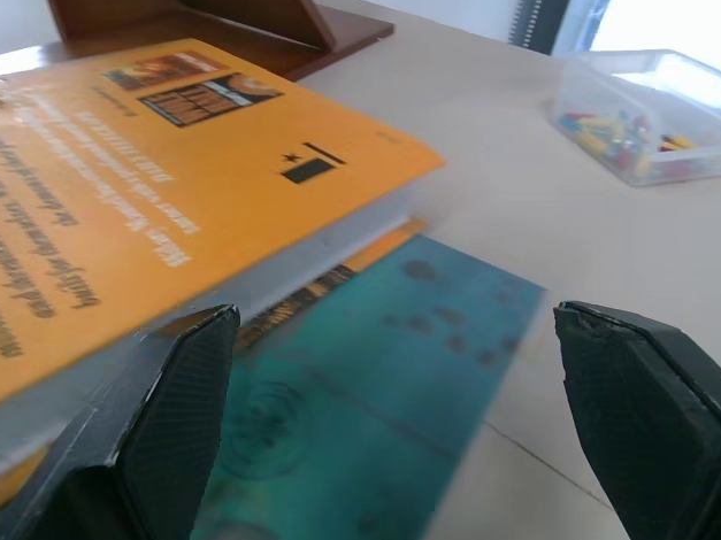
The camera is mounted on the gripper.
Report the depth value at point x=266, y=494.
11.6 centimetres.
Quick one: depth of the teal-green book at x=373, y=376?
14.8 centimetres.
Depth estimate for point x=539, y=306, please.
18.4 centimetres.
